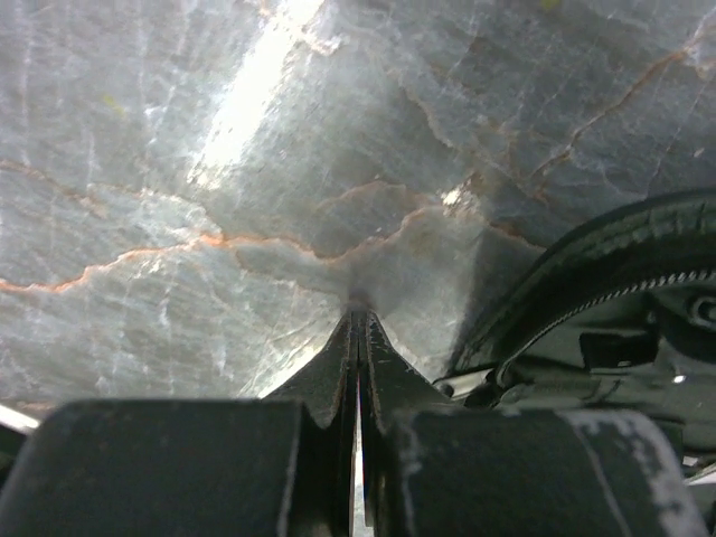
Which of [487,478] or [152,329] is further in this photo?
[152,329]

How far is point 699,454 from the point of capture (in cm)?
16.9

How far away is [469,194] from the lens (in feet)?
0.421

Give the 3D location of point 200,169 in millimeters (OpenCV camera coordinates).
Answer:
(-48, -29, 127)

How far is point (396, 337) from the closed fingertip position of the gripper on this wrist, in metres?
0.015

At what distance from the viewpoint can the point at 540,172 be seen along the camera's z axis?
12.4 cm

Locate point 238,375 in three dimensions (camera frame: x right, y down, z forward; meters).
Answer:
(-0.048, 0.040, 0.166)

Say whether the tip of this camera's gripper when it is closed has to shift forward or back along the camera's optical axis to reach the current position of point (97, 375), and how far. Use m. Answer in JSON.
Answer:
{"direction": "forward", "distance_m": 0.019}

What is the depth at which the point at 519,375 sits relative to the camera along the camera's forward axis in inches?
5.82

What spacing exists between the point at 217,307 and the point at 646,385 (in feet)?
0.491

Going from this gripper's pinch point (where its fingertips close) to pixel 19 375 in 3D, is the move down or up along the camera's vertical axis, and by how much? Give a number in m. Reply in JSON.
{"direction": "down", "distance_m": 0.023}

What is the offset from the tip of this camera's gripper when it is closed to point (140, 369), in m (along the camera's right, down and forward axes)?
(-0.084, 0.019, 0.017)

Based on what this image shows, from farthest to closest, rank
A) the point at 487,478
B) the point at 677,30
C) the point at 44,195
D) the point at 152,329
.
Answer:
the point at 152,329 > the point at 44,195 > the point at 677,30 > the point at 487,478

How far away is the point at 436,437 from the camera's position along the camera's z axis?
0.106 feet

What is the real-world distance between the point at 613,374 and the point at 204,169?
144 mm

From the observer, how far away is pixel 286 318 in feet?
0.499

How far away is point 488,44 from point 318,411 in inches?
3.77

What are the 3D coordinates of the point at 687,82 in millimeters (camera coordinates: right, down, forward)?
(83, -48, 112)

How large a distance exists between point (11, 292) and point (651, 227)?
0.206 m

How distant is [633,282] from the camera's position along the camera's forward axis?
120 mm

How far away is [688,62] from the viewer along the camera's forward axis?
109 millimetres

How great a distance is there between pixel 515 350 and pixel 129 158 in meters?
0.132

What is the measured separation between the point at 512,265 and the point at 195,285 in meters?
0.105

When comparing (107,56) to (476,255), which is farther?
(476,255)

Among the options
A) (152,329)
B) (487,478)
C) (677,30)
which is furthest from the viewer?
(152,329)

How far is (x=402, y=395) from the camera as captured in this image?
8.3cm

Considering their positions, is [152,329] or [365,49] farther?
[152,329]
